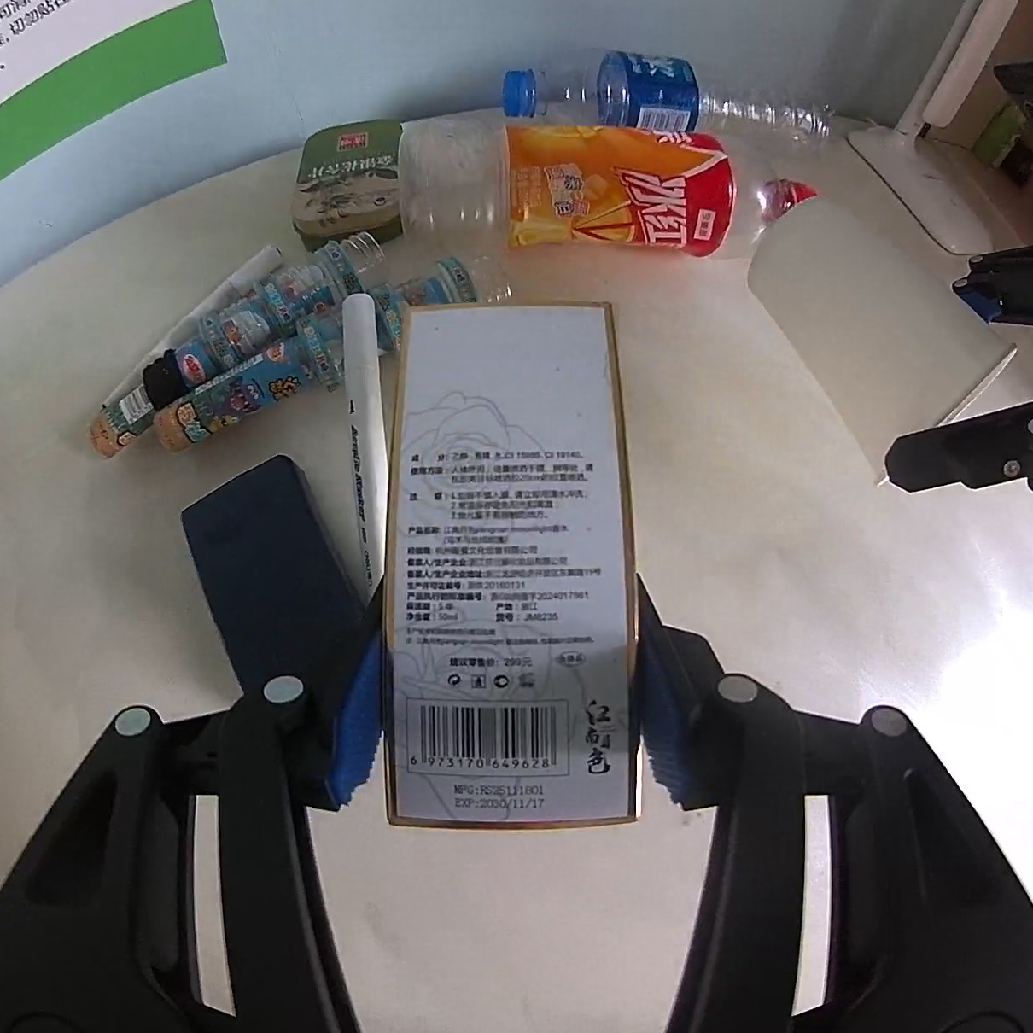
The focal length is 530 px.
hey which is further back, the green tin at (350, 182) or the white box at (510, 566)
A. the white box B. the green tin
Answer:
B
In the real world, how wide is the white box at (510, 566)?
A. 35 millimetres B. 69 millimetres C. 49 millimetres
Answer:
C
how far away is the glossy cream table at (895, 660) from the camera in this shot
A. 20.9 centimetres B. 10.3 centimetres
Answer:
A
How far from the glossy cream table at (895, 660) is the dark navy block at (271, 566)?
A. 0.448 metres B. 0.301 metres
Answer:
B
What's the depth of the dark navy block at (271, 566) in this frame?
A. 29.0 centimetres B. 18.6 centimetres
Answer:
B
